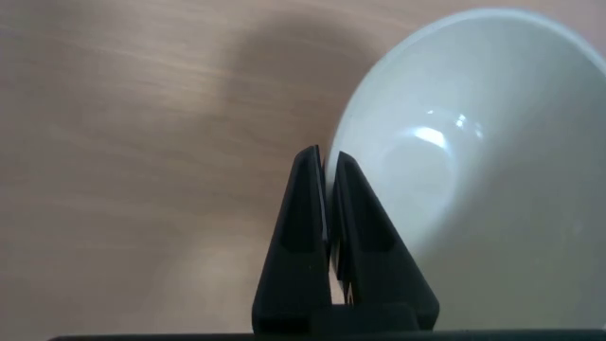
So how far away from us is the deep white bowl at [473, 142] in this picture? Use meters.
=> 0.161 m
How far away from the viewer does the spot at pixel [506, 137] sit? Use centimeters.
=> 15.5 cm
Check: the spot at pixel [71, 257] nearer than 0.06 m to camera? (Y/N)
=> N
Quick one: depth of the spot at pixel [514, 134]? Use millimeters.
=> 152 mm
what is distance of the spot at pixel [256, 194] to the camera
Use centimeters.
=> 15.1 cm
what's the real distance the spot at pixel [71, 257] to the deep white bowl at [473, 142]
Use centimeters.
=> 19.4 cm
